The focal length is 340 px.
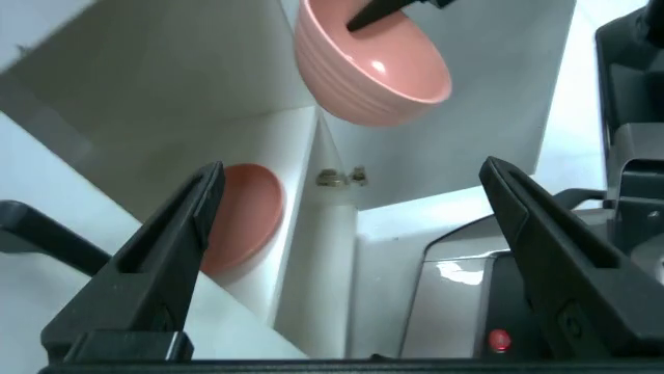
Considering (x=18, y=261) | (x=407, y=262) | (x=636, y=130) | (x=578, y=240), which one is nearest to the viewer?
(x=578, y=240)

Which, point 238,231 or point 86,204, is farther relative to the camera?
point 238,231

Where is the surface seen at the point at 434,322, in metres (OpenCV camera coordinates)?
(0.147, 0.184, 0.479)

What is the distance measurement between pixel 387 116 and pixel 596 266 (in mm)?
210

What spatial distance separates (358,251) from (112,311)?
78.3 centimetres

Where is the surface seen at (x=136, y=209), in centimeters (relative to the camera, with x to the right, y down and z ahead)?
(-30.5, 2.5, 52.7)

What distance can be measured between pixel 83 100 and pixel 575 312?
74.0 cm

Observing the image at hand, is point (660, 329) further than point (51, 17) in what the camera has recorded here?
No

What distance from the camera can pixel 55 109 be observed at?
0.62 meters

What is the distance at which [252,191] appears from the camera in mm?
463

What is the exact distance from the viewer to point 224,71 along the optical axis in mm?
528

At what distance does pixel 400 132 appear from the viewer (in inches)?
24.31

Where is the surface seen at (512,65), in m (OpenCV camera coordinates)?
(0.291, -0.204, 0.537)

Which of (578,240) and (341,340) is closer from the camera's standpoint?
(578,240)

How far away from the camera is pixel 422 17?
0.47m

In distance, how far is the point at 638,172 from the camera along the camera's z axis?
0.29 meters

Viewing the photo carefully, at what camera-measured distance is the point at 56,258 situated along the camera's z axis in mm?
138

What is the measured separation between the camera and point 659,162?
28.8cm

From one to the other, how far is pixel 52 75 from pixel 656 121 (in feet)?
2.73

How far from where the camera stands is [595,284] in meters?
0.08

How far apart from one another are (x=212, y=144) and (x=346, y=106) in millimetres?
383

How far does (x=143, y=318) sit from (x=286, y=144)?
47.6 centimetres

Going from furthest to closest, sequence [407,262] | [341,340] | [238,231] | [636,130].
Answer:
[407,262] > [341,340] > [238,231] > [636,130]
